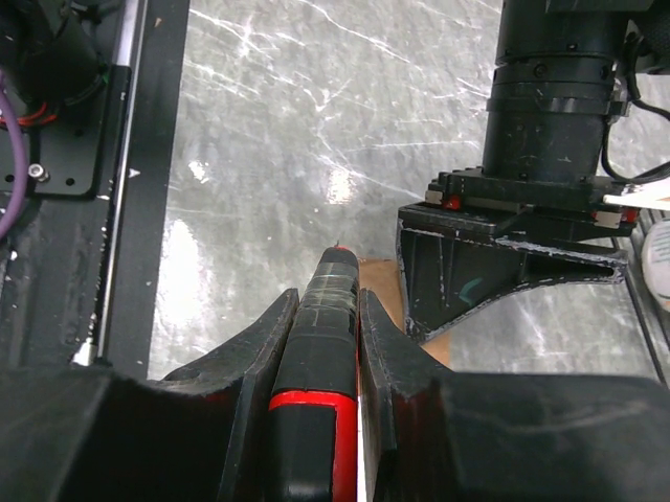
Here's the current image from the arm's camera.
Prompt: which one closer to camera, pixel [344, 426] or pixel [285, 316]?
Response: Pixel [344, 426]

Prompt: Work out how far pixel [246, 178] is from the camera's viewpoint.
Response: 33.5 centimetres

Prompt: what depth is pixel [104, 146] at
Response: 31.9 centimetres

Prompt: From where this photo was taken, how far away is pixel [276, 117]?
Response: 35.2 centimetres

Prompt: How far into the scene is pixel [166, 157], counting from the camera?
Response: 33.0 centimetres

